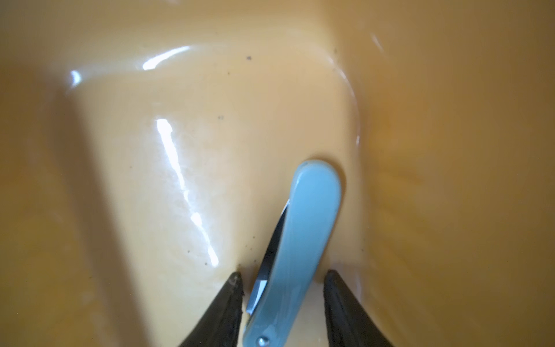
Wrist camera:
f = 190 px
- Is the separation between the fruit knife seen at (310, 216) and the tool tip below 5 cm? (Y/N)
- Y.
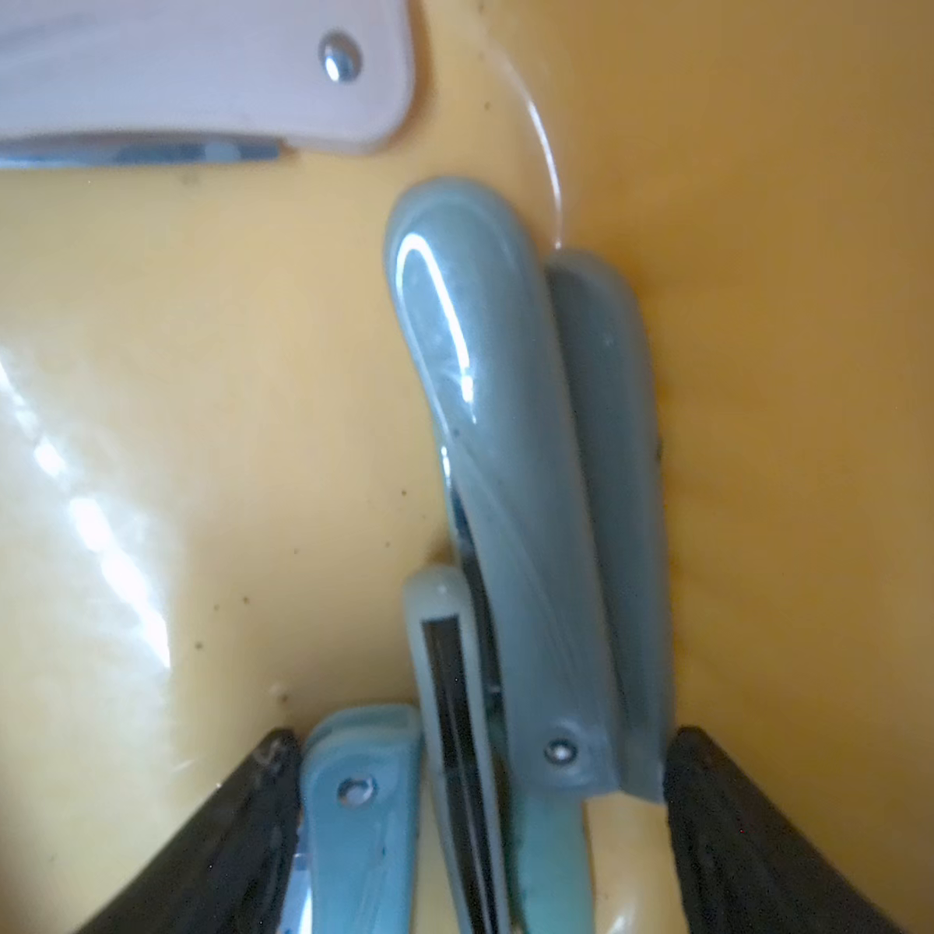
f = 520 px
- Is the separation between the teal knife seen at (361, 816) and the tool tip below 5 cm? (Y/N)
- Y.
